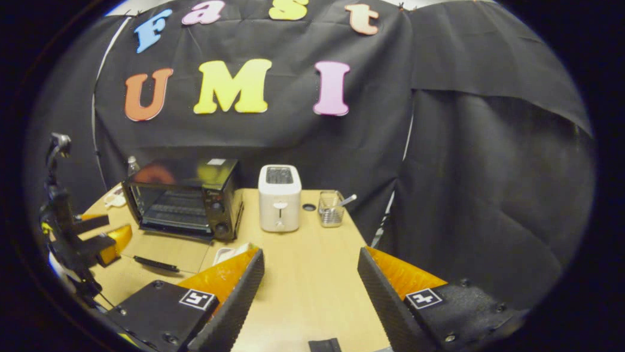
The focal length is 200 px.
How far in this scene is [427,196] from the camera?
778mm

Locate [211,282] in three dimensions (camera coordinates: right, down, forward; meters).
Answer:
(-0.057, 0.070, 0.084)

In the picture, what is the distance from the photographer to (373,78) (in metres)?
0.811

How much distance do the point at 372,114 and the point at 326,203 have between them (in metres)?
0.562

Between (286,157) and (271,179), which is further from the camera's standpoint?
(286,157)

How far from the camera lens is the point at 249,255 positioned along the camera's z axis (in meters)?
0.129

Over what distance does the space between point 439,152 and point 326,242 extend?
0.637 m

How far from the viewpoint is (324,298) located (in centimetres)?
35.0

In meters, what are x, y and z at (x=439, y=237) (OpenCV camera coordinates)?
(0.553, 0.301, 0.664)

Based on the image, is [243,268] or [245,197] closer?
[243,268]

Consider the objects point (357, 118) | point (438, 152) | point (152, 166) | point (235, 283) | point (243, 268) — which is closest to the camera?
point (235, 283)

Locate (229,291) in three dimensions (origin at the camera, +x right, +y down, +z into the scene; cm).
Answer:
(-4.3, 7.0, 7.8)

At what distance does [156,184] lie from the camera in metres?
0.392

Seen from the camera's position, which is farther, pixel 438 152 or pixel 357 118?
pixel 357 118

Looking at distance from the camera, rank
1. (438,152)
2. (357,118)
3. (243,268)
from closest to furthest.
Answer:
(243,268) < (438,152) < (357,118)

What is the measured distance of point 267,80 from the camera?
2.501ft

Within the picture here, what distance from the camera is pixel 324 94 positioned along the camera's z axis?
31.95 inches

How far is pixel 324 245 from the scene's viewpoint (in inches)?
21.15

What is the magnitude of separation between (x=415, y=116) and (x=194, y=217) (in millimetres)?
1090

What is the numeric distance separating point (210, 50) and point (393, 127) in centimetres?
102.1

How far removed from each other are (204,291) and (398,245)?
111.6 cm

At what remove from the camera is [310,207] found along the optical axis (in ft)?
2.422

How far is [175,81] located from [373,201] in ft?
4.224
